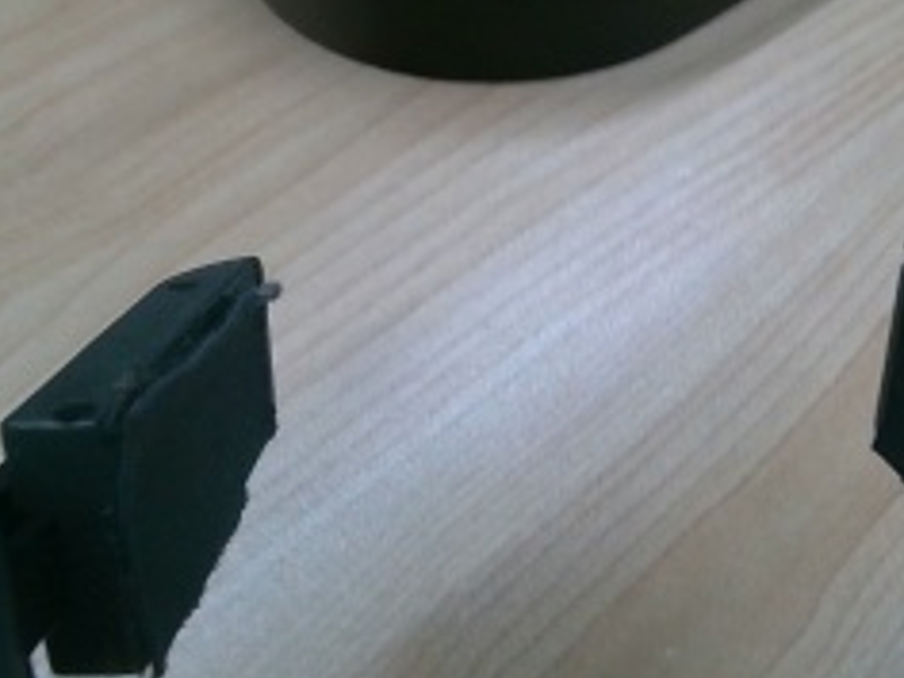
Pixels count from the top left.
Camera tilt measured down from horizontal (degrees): 59 degrees
